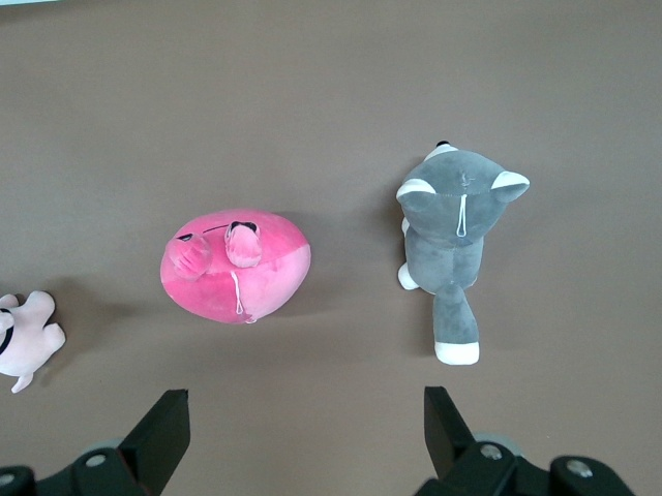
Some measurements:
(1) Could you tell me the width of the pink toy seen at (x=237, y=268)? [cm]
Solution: about 18.2 cm
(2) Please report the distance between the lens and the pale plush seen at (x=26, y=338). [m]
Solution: about 0.555 m
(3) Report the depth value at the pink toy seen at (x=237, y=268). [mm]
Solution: about 439 mm
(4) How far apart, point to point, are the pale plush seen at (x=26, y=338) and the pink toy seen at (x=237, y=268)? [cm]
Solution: about 36.0 cm
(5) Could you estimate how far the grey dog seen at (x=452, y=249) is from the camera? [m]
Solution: about 0.478 m
